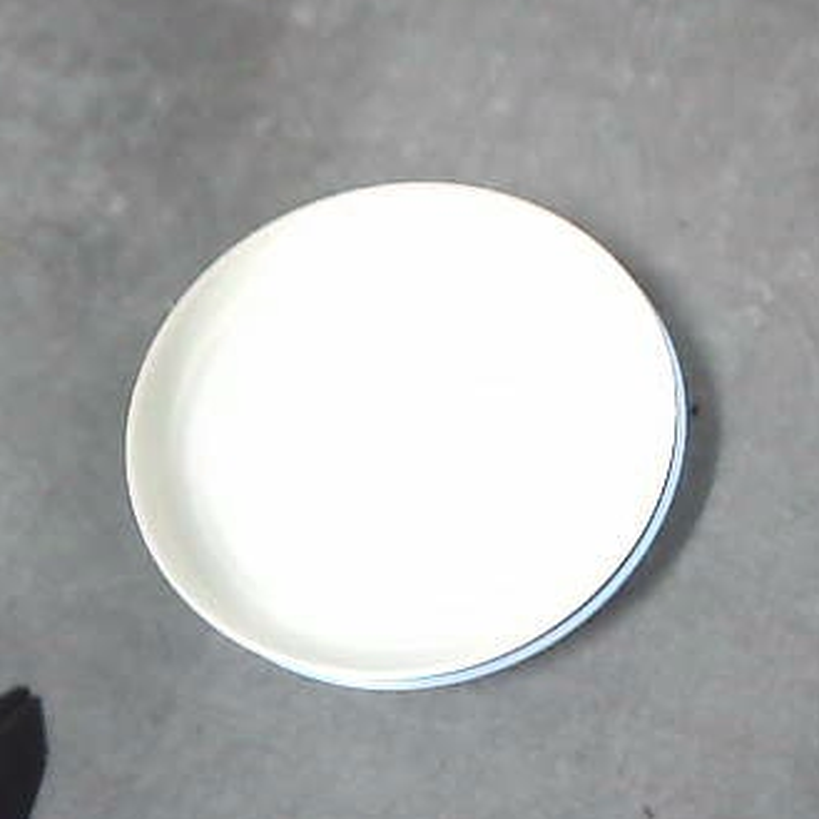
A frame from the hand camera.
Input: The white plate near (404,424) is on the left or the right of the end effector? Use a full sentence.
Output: In the photo, the white plate is found to the left of the gripper.
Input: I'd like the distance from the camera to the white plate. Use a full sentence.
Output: By my estimate, the white plate is 44.2 cm from the camera.
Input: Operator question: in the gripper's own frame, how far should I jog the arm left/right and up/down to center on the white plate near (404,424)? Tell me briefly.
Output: The gripper should go 2.0 cm left and 7.8 cm down.
